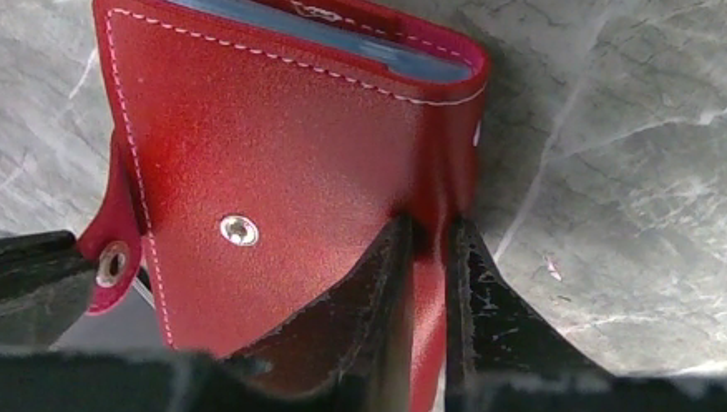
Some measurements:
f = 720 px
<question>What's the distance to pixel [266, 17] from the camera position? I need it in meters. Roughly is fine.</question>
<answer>Somewhere near 0.13 m.</answer>
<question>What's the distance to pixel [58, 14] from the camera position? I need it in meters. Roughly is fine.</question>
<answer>Somewhere near 0.19 m.</answer>
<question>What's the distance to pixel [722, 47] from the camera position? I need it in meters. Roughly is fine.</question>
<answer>Somewhere near 0.10 m.</answer>
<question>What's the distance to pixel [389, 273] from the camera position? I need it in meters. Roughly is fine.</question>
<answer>Somewhere near 0.11 m.</answer>
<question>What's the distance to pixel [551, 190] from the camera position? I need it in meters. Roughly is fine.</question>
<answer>Somewhere near 0.14 m.</answer>
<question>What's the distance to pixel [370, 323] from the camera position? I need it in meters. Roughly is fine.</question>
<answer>Somewhere near 0.09 m.</answer>
